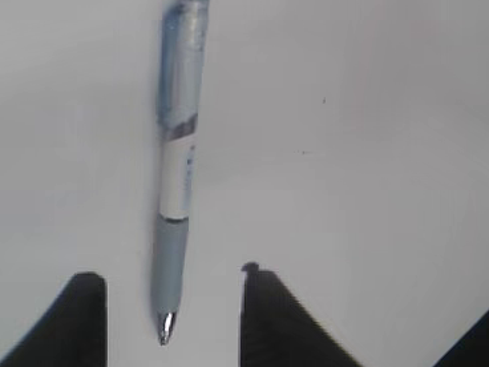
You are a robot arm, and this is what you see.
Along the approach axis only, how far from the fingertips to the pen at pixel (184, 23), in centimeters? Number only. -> 12.9
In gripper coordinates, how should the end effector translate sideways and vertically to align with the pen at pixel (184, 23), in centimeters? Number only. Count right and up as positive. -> (0.4, 3.1)
